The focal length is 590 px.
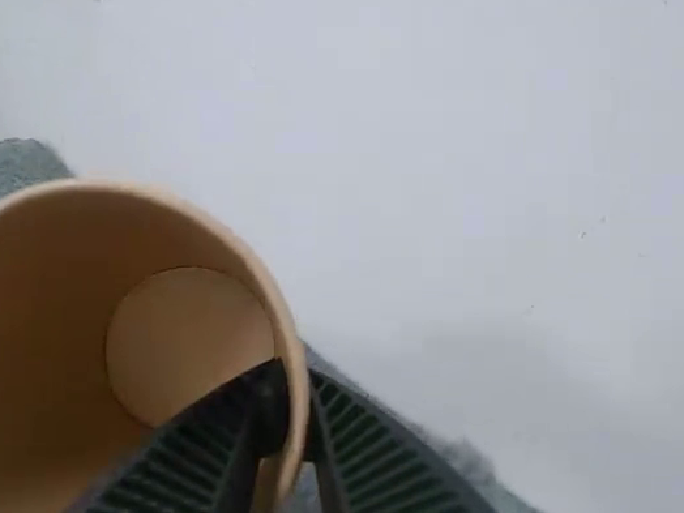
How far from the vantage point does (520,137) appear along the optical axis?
0.967ft

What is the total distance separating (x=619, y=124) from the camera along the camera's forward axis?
0.887 feet

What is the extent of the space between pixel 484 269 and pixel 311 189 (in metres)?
0.12

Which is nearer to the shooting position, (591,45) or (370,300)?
(591,45)

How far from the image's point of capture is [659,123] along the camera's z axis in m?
0.26

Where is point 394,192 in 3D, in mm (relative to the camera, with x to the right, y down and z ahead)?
(31, -37, 346)

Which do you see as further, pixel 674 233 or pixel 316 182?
pixel 316 182

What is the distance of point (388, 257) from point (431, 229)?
37mm

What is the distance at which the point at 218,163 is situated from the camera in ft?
1.34

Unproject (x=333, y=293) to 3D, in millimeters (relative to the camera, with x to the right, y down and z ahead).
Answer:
(-6, 25, 399)

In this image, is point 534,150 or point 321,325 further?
point 321,325

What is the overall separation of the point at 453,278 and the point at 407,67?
0.12m

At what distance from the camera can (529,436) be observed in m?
0.36

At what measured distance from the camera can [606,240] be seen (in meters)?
0.29

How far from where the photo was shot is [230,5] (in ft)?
1.15

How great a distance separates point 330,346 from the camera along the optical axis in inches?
16.23

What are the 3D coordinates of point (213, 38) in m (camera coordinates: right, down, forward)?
(-0.081, -0.137, 0.368)

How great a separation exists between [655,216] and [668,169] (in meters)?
0.02

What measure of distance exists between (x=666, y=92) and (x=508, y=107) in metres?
0.07

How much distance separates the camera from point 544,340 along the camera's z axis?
33.8 cm

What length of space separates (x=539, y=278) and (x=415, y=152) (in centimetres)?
9.5
